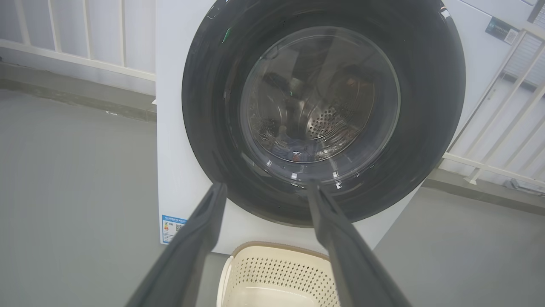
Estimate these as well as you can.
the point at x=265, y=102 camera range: 0.41 meters
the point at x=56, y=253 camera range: 0.46 meters
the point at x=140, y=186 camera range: 0.73 meters
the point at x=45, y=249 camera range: 0.46 meters
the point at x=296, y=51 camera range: 0.36 meters
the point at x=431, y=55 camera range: 0.31 meters
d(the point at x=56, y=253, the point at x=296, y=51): 0.70 meters
